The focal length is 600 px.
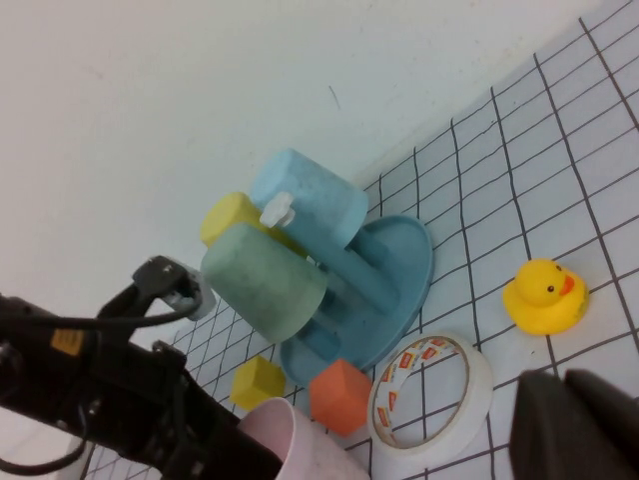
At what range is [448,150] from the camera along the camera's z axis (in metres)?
0.61

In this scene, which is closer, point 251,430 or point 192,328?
point 251,430

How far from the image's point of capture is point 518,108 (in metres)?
0.56

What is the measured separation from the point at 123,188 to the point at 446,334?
45.6 centimetres

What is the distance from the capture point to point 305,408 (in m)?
0.53

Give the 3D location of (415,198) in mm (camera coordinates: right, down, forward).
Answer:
(104, -49, 600)

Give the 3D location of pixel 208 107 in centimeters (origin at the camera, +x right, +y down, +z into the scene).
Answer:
(-11.2, -15.1, 65.4)

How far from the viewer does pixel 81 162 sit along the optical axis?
27.68 inches

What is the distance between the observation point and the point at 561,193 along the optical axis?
1.495 feet

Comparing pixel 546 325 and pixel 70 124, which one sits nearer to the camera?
pixel 546 325

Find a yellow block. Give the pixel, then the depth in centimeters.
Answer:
[258, 382], 55.7 centimeters

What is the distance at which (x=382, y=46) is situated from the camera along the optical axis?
0.60 m

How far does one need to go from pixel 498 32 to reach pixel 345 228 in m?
0.26

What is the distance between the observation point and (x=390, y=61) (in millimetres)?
613

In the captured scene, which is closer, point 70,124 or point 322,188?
point 322,188

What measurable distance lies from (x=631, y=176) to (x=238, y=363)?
0.43 m

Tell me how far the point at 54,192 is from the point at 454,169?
472 mm

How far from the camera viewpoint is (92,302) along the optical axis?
0.86 m
